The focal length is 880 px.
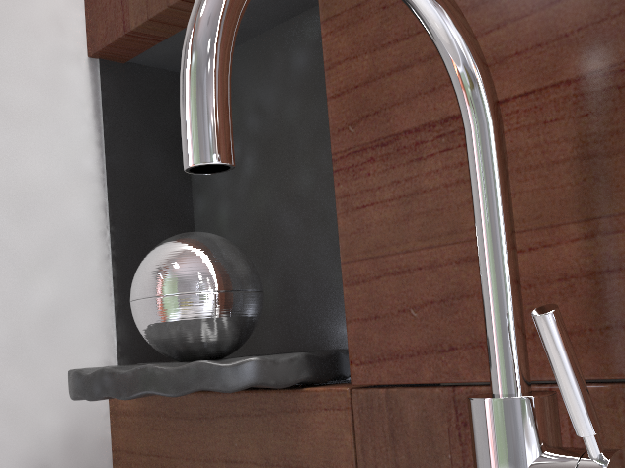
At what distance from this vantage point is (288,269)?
2.59 feet

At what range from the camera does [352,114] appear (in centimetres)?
57

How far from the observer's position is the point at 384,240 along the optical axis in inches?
21.7

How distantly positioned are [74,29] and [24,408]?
0.36m

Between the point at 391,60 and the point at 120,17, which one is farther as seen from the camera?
the point at 120,17

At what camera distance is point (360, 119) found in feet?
1.87

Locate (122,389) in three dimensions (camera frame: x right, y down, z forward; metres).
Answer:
(-0.13, 0.11, 0.58)

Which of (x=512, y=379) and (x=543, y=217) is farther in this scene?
(x=543, y=217)

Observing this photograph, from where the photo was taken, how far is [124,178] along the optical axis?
0.84m

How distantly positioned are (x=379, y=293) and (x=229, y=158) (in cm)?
26

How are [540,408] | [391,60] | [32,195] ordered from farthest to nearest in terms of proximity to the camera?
[32,195] → [391,60] → [540,408]

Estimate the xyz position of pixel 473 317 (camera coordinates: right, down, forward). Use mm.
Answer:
(91, 47, 501)

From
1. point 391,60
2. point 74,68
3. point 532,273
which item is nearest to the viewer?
point 532,273

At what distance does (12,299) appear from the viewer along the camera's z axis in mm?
745

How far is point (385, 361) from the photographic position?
0.55 meters

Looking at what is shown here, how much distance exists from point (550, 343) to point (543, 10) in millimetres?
194

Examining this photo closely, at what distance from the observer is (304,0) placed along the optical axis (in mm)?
758

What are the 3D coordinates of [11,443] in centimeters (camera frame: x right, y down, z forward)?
(-26, 18, 72)

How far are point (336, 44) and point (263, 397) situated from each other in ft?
0.83

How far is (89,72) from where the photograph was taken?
2.73ft

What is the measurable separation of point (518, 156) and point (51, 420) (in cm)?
48

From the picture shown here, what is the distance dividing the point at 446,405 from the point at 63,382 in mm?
395

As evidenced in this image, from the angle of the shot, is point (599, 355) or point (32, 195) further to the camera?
point (32, 195)
